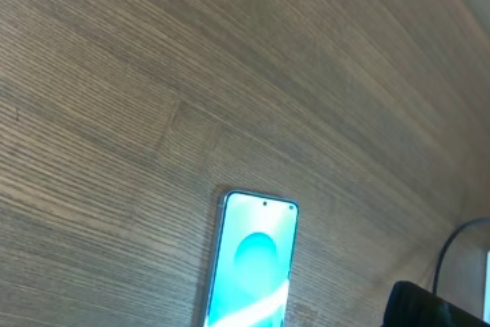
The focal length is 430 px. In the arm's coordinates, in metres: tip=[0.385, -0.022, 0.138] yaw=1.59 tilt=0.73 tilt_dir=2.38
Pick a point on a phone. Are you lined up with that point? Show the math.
Phone: pixel (258, 217)
Spot straight below the gripper: (26, 221)
Offset right in the image ~ 0.154 m
Offset up in the image ~ -0.005 m
Image right, in the arm's axes = (cos(yaw), sin(yaw)) = (cos(1.59), sin(1.59)) = (-0.019, 1.000)
Image up, in the arm's axes = (-sin(yaw), cos(yaw)) = (-1.000, -0.019)
Move = offset right * image right + offset up * image up = 0.154 * (-0.019, 1.000) + (-0.005) * (-1.000, -0.019) = (0.002, 0.154) m
Target = tip + move = (0.385, -0.022) + (0.002, 0.154) = (0.387, 0.132) m
Distance to move = sqrt(0.002**2 + 0.154**2) = 0.154 m
Lined up (within 0.02 m)? 0.154 >= 0.02, so no
